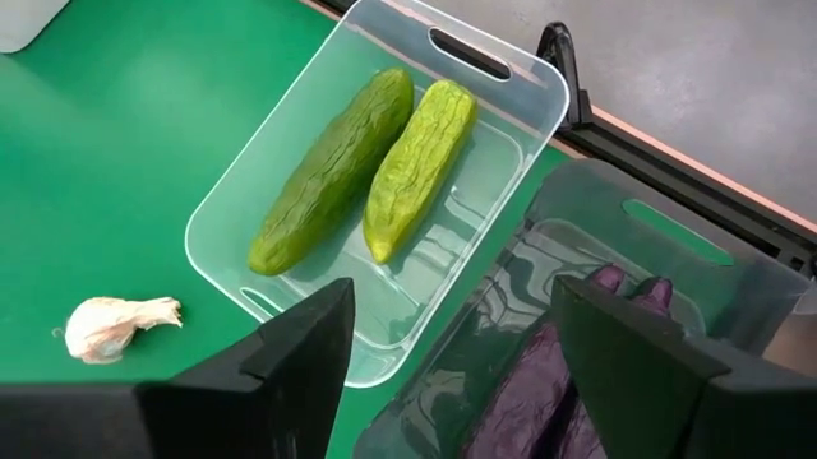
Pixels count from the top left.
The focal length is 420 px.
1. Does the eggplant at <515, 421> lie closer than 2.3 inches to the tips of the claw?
no
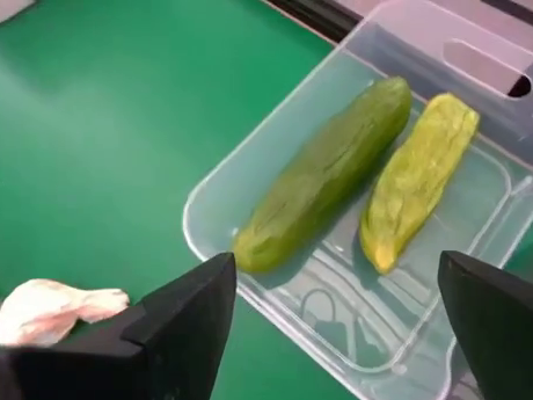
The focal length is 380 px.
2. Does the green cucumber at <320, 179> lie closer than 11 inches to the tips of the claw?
yes
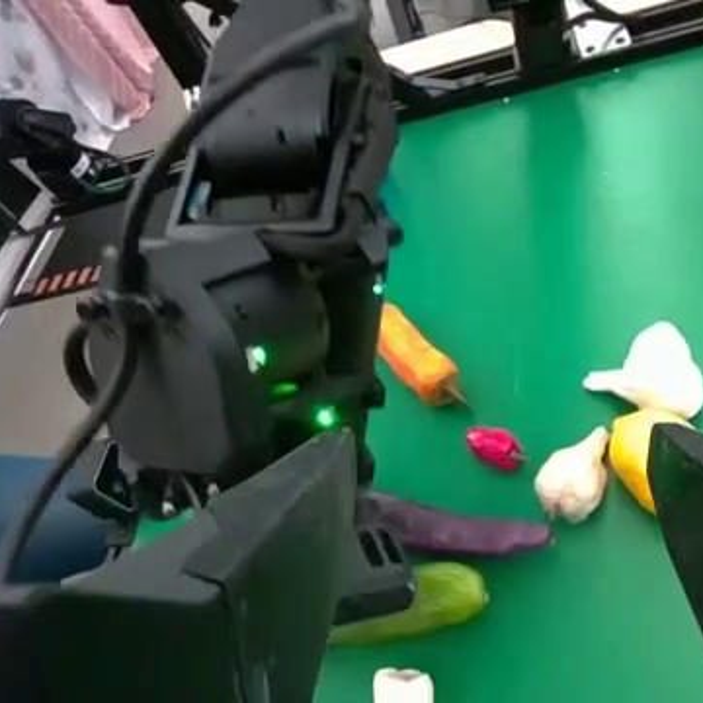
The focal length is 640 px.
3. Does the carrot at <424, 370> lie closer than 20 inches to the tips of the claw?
yes
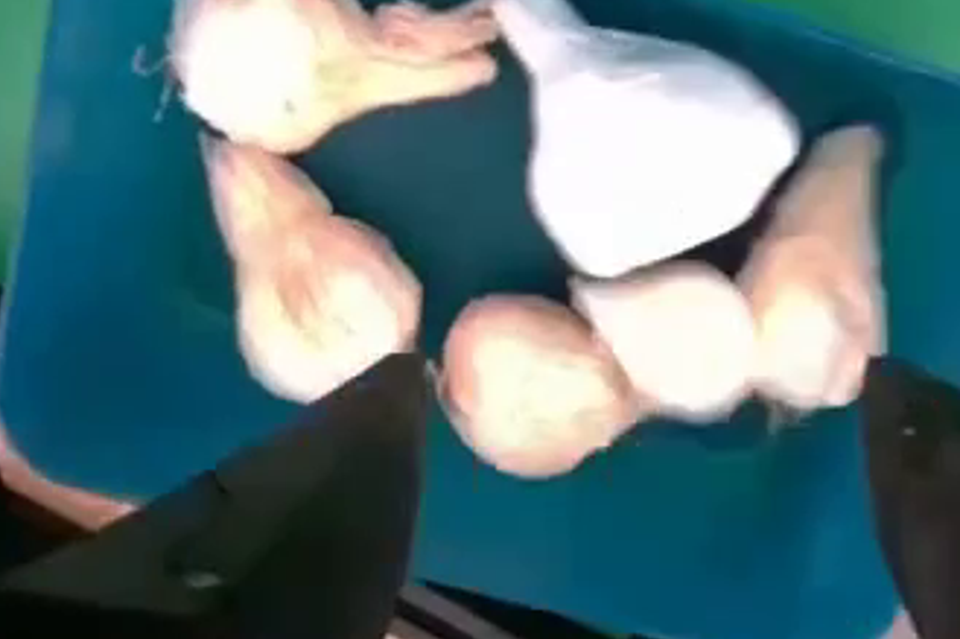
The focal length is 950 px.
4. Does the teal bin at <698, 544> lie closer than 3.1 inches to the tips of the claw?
no
